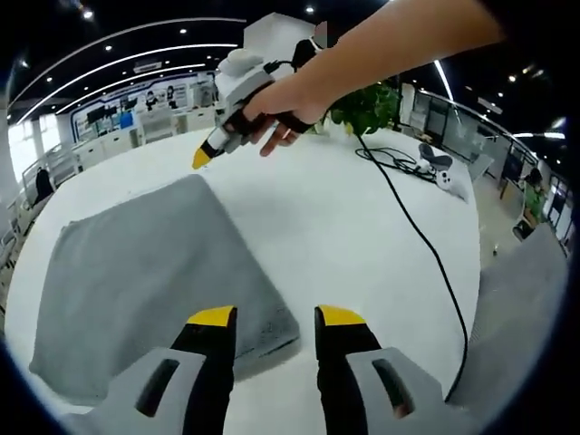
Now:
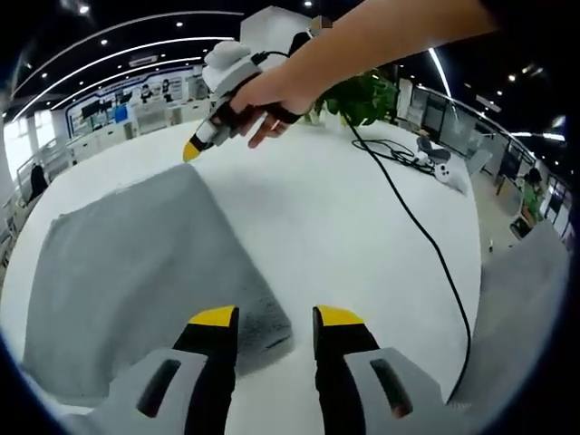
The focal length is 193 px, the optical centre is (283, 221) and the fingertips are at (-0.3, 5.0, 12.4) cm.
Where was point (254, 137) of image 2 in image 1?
[266, 145]
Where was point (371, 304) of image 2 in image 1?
[375, 309]
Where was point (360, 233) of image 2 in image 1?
[364, 241]
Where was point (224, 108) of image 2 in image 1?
[237, 115]
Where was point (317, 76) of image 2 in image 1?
[329, 86]
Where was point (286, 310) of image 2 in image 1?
[294, 314]
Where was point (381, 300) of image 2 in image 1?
[383, 305]
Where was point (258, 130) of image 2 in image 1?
[270, 139]
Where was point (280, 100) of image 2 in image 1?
[293, 108]
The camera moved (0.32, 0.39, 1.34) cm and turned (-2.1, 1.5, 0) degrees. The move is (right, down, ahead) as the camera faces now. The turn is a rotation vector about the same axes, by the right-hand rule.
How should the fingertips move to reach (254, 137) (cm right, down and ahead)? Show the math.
Match in image 1: (266, 145)
Lens distortion: small
With the camera's turn undone = (266, 145) rotated by (2.1, -1.5, 0) degrees = (261, 136)
Disparity in x = 261 - 254 = 7 px, too small to triangulate
Depth ≈ 27.1 cm
Right of the camera ≈ -4.5 cm
Down from the camera ≈ -12.8 cm
From the fingertips = (right, down, depth) - fingertips = (-4.5, -12.8, 27.1) - (-0.3, 5.0, 12.4) = (-4.2, -17.8, 14.7) cm
Between the fingers? no
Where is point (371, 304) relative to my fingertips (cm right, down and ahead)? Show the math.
Match in image 1: (375, 309)
Lens distortion: too large to triangulate
Depth ≈ 15.5 cm
Right of the camera ≈ 8.2 cm
Down from the camera ≈ 7.8 cm
From the fingertips = (right, down, depth) - fingertips = (8.2, 7.8, 15.5) - (-0.3, 5.0, 12.4) = (8.5, 2.8, 3.1) cm
Between the fingers? no
